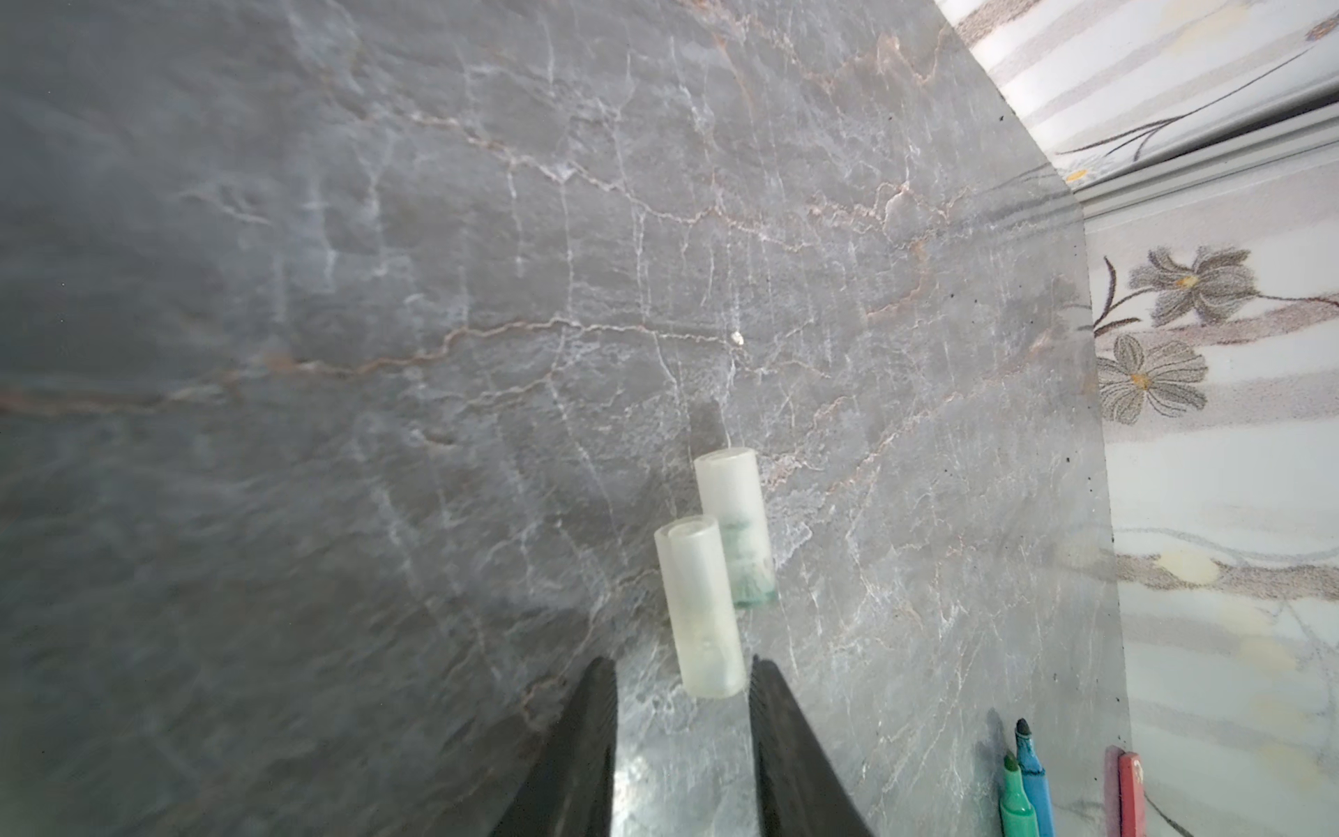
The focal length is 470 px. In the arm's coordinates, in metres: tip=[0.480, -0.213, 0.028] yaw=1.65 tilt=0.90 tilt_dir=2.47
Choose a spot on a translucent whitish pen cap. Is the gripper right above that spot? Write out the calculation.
Translucent whitish pen cap: at (690, 553)
Spot straight below the gripper: (636, 663)
Offset right in the image ≈ 0.007 m
Offset up in the image ≈ 0.024 m
Image right, in the arm's axes = (cos(yaw), sin(yaw)) = (cos(1.65), sin(1.65)) = (-0.079, 0.997)
Image up, in the arm's axes = (-sin(yaw), cos(yaw)) = (-0.997, -0.079)
Move = offset right × image right + offset up × image up = 0.007 × (-0.079, 0.997) + 0.024 × (-0.997, -0.079) = (-0.024, 0.005) m
Target = tip + move = (0.480, -0.213) + (-0.024, 0.005) = (0.456, -0.208) m
Length of the move = √((-0.024)² + 0.005²) = 0.025 m
Lined up (within 0.02 m)? 0.025 ≥ 0.02, so no
